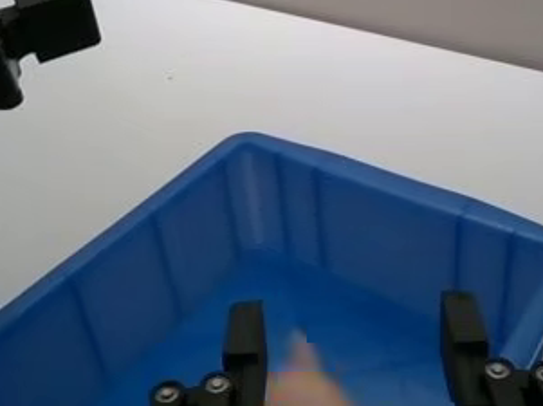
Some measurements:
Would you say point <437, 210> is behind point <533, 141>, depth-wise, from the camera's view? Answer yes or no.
No
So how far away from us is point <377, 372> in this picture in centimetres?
32.6
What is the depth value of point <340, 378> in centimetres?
32.7
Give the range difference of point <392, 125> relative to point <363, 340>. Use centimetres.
14.2
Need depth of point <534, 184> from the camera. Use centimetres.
42.2
